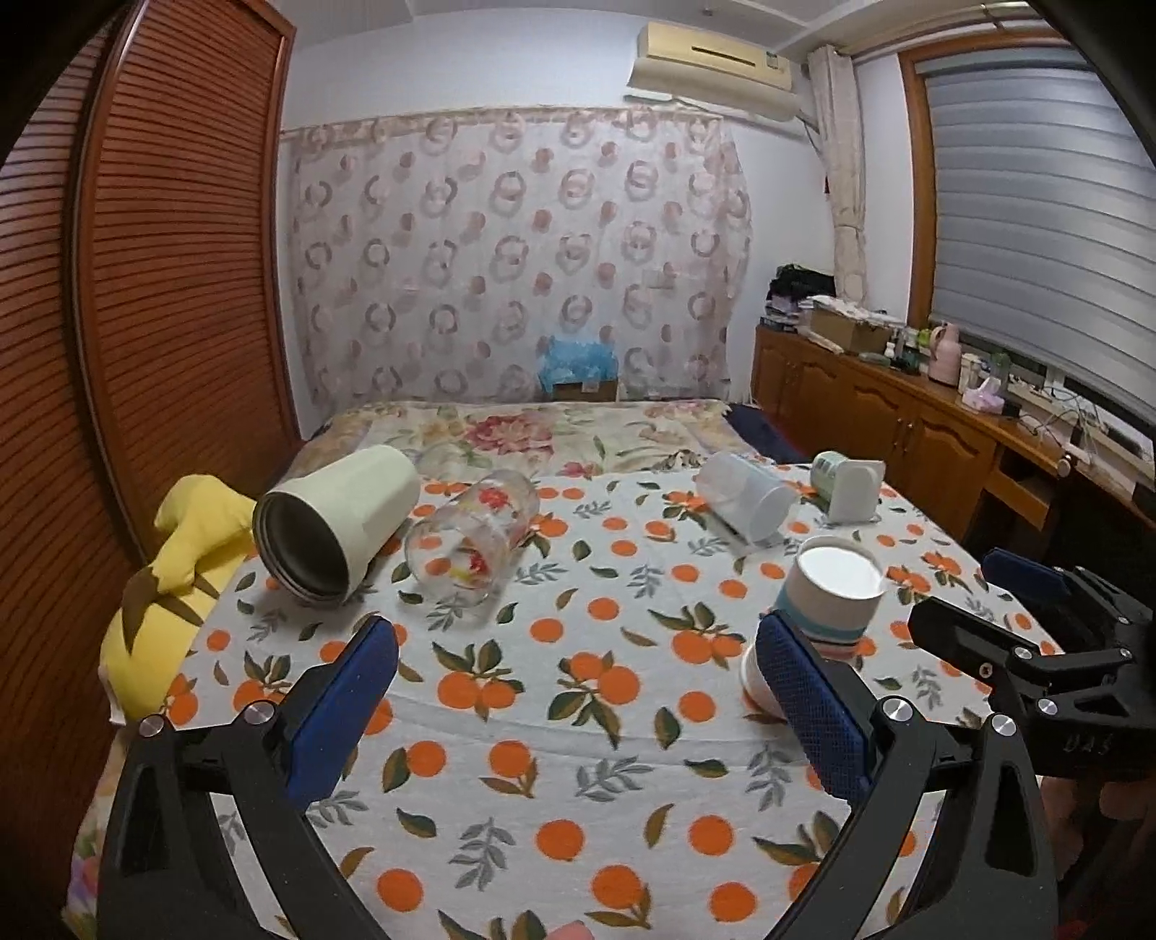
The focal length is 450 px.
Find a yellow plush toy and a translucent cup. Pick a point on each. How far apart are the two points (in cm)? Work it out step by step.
Yellow plush toy: pixel (206, 523), depth ~ 42.3 cm
Translucent cup: pixel (455, 560), depth ~ 33.0 cm
Difference in the image plane ~ 38.2 cm
Depth difference = 42.3 - 33.0 = 9.3 cm
Distance = sqrt(difference in the image plane**2 + depth difference**2) = sqrt(38.2**2 + 9.3**2) = 39.3 cm
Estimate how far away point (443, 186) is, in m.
1.65
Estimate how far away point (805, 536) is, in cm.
36.4
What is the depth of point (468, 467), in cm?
110.0
